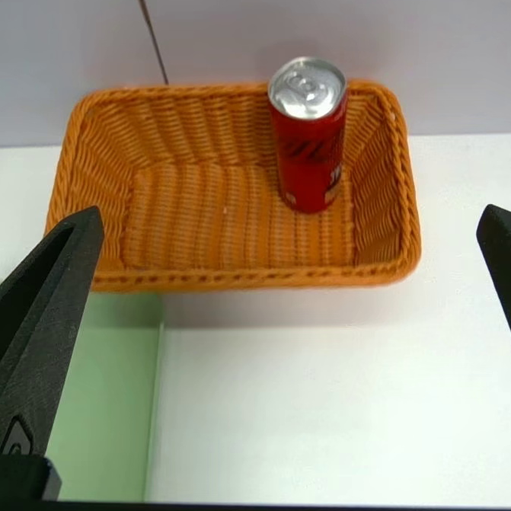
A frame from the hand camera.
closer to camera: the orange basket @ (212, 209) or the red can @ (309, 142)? The red can.
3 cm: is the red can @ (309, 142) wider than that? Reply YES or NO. YES
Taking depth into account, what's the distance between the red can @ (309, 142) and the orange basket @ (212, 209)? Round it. Approximately 0.15 m.
